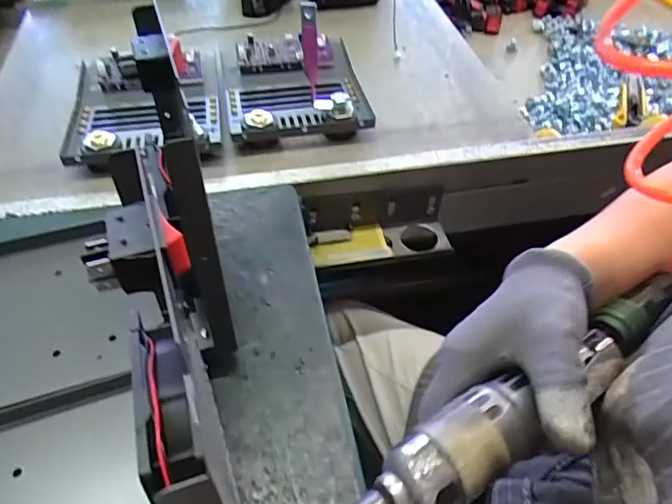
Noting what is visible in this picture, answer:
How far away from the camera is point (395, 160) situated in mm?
526

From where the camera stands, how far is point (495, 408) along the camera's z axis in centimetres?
26.0

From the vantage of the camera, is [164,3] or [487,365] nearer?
[487,365]

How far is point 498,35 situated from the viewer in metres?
0.876

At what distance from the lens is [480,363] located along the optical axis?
0.919 feet

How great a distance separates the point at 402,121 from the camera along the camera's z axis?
1.898 ft

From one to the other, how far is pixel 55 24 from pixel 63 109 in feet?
0.773

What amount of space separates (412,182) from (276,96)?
18.8 cm

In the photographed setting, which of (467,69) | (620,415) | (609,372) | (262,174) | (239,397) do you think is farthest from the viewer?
(467,69)

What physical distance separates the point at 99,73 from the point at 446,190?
1.323 feet

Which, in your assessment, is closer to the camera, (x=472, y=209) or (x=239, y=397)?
(x=239, y=397)

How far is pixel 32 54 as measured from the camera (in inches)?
26.69

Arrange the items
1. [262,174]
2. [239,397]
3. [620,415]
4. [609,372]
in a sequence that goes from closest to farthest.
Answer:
[620,415]
[609,372]
[239,397]
[262,174]

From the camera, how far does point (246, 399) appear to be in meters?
0.355

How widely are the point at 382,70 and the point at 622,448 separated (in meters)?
0.508

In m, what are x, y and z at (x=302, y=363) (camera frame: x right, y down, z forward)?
(-0.024, 0.080, 0.372)

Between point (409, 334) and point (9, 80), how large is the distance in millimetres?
581

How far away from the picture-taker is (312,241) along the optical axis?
544mm

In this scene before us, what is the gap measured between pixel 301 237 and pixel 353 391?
0.681 ft

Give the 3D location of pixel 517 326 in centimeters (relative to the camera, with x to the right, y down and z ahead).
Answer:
(9.7, 4.0, 27.8)

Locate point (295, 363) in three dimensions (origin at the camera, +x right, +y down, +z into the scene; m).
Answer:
(-0.029, 0.080, 0.372)

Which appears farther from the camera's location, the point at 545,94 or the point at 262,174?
the point at 545,94

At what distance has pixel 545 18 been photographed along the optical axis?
907 millimetres
